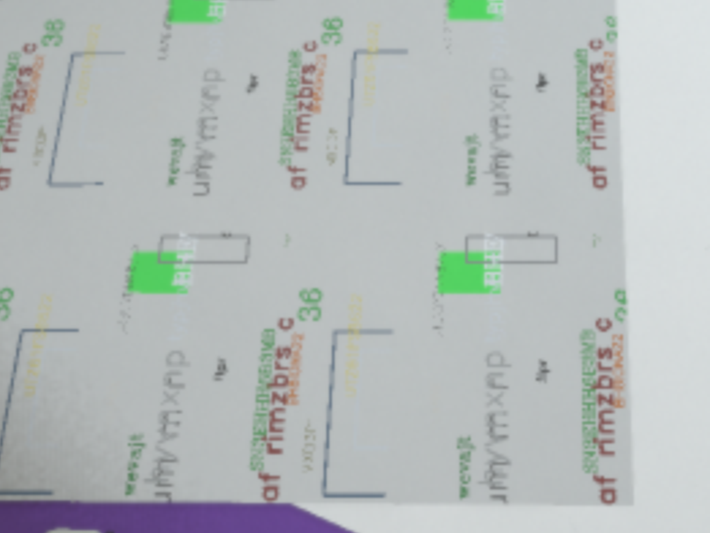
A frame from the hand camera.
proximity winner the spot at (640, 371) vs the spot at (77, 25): spot at (640, 371)
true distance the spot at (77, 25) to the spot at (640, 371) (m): 0.25
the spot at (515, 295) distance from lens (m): 0.38
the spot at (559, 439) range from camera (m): 0.36
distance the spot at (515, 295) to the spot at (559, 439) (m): 0.05
